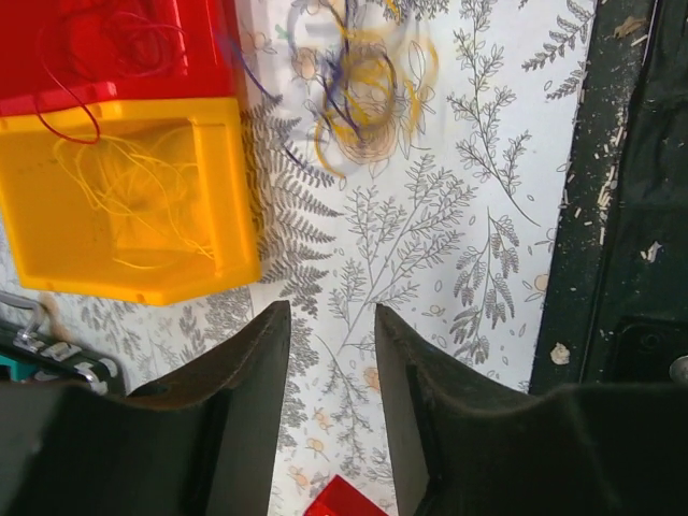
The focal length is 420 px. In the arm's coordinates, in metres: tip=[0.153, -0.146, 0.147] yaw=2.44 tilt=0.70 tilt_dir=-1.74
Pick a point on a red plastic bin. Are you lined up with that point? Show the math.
Red plastic bin: at (109, 48)
Where the gripper would land if lowered straight down: (415, 235)
Gap right in the picture ≈ -0.234 m
Gap up in the picture ≈ 0.122 m
Picture right, in the arm's axes = (cos(yaw), sin(yaw)) = (cos(2.44), sin(2.44)) = (-0.764, 0.645)
Picture up, in the arm's axes = (-sin(yaw), cos(yaw)) = (-0.645, -0.764)
Move = gap right × picture right + gap up × picture up = -0.234 × (-0.764, 0.645) + 0.122 × (-0.645, -0.764) = (0.100, -0.244) m
Goal = tip + move = (0.153, -0.146) + (0.100, -0.244) = (0.253, -0.390) m
Length of the move = √(0.100² + (-0.244)²) = 0.264 m
Lined up (within 0.02 m)? 0.264 ≥ 0.02, so no
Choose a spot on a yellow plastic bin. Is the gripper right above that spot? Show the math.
Yellow plastic bin: at (137, 215)
Where the gripper would land if lowered straight down: (415, 235)
Gap right in the picture ≈ -0.233 m
Gap up in the picture ≈ -0.005 m (as if seen from straight overhead; perspective puts the point's pixel above the landing spot)
Picture right, in the arm's axes = (cos(yaw), sin(yaw)) = (cos(2.44), sin(2.44)) = (-0.764, 0.645)
Picture up, in the arm's axes = (-sin(yaw), cos(yaw)) = (-0.645, -0.764)
Move = gap right × picture right + gap up × picture up = -0.233 × (-0.764, 0.645) + (-0.005) × (-0.645, -0.764) = (0.181, -0.146) m
Goal = tip + move = (0.153, -0.146) + (0.181, -0.146) = (0.334, -0.292) m
Length of the move = √(0.181² + (-0.146)²) = 0.233 m
Lined up (within 0.02 m)? 0.233 ≥ 0.02, so no
